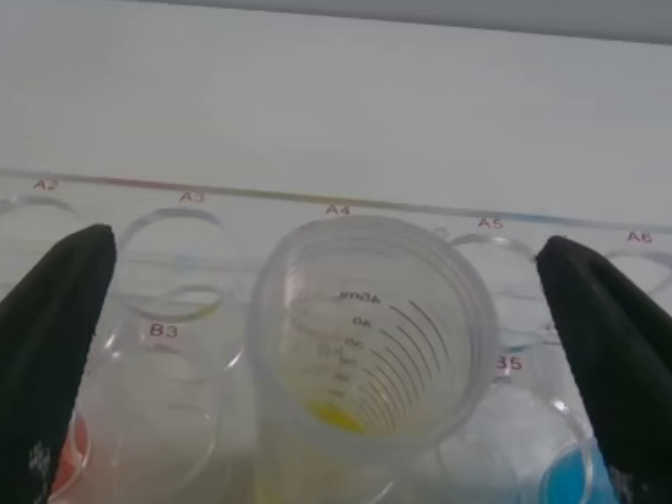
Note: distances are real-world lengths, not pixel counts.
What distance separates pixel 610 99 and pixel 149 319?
22.9 cm

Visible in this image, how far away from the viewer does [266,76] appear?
0.875 ft

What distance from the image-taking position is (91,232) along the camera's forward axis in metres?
0.11

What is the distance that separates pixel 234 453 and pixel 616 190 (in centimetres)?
18.8

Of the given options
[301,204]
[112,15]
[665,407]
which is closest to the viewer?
[665,407]

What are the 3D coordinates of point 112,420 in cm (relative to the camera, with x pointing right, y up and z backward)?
(-7.0, -5.2, -17.0)

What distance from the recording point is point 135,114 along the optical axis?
24.7cm

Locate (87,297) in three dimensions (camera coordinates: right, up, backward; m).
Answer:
(-0.046, -0.008, -0.101)

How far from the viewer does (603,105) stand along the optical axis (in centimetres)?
27.9

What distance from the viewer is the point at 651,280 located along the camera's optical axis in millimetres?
227

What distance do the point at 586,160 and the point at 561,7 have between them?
0.09 metres

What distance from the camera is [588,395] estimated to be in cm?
10.6

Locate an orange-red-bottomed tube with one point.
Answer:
(75, 458)

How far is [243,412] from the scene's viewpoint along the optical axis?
17.6 centimetres

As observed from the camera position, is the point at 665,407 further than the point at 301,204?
No

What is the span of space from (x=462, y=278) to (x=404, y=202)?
4.5 cm

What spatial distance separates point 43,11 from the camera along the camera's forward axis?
0.28 meters

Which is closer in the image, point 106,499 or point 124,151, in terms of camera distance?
point 106,499
